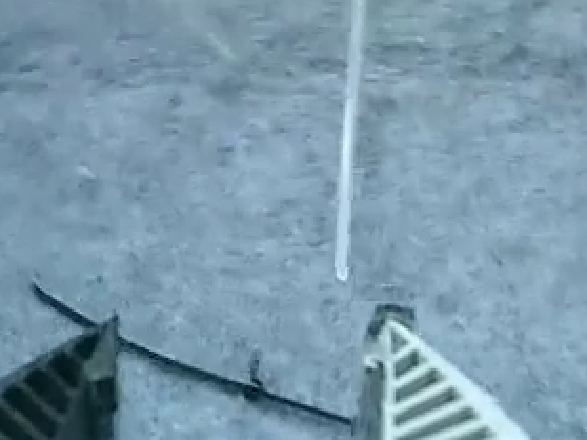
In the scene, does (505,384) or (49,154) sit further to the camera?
(49,154)

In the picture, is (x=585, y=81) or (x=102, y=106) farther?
(x=102, y=106)

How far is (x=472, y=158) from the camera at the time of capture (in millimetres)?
256

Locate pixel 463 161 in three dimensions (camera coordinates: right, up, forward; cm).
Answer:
(4.4, 1.5, 25.7)

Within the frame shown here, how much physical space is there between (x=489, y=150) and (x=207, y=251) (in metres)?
0.081

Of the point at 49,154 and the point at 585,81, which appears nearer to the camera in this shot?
the point at 585,81

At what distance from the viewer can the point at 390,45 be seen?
26.4cm

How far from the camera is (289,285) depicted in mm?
265

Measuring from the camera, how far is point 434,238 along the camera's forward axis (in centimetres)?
25.7

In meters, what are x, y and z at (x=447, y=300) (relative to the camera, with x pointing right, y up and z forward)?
(0.039, -0.021, 0.255)

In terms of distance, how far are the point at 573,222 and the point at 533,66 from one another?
0.041 m

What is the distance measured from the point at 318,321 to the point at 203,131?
0.208ft

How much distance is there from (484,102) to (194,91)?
0.080 meters

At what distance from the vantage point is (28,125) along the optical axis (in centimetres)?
28.8

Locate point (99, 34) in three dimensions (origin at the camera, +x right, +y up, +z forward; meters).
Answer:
(-0.059, 0.057, 0.285)

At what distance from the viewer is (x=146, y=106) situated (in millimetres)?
279

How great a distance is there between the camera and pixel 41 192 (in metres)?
0.285

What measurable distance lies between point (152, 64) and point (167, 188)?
0.125ft

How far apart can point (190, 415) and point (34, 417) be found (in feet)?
0.545

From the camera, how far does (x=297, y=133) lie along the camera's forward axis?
0.268 meters

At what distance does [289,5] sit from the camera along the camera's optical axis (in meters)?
0.272
